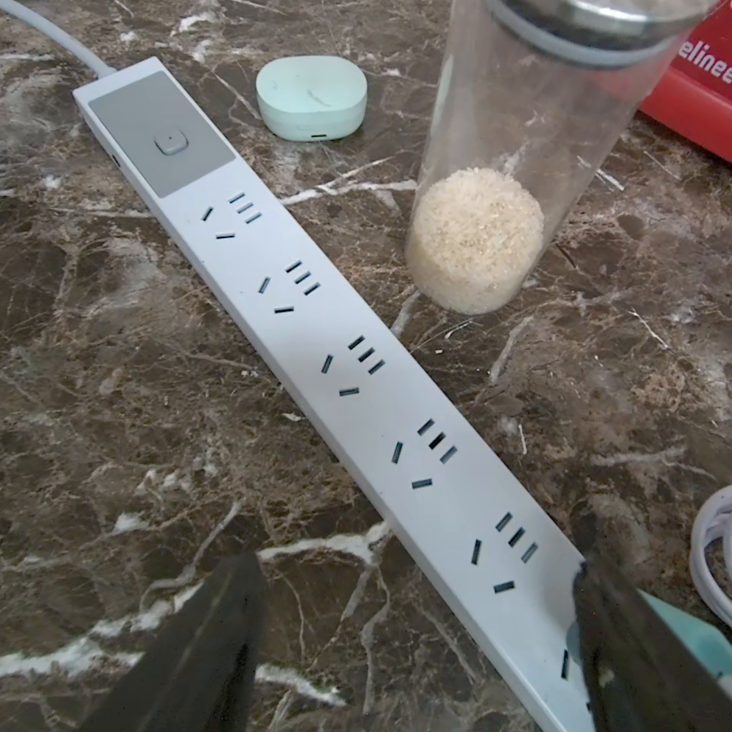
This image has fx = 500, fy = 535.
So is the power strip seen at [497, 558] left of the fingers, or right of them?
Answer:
right
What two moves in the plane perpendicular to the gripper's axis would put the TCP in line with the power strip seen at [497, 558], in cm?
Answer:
right 2.9; down 6.6
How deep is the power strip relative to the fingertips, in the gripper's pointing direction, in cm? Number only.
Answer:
5.5
